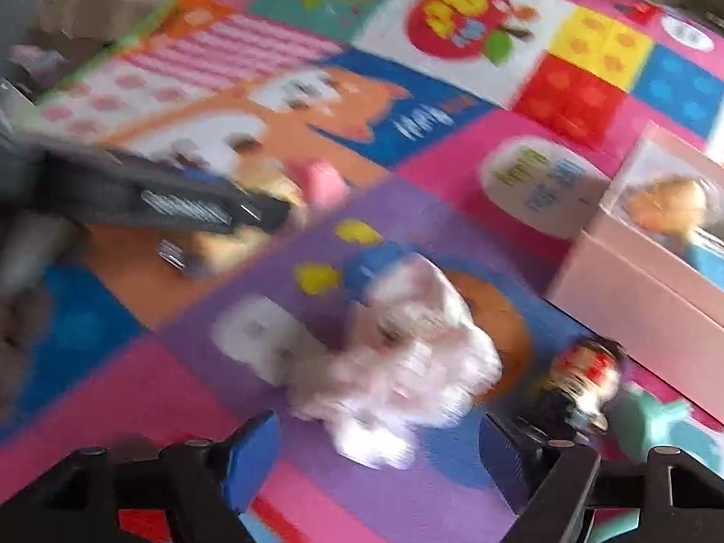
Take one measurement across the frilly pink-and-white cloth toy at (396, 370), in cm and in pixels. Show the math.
Physical span: about 7.2 cm
Opposite edges: (332, 438), (463, 301)
Apparent span = sqrt((463 - 332)^2 + (438 - 301)^2) = 190 px
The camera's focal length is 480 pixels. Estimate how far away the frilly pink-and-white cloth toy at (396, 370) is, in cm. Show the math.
Depth = focal length * physical span / apparent span = 480 * 7.2 / 190 = 18.2 cm
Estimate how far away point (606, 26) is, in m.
0.42
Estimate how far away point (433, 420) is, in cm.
17.3
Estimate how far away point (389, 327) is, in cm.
18.0
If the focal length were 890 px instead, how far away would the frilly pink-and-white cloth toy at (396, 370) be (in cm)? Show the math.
Depth = focal length * physical span / apparent span = 890 * 7.2 / 190 = 33.7 cm
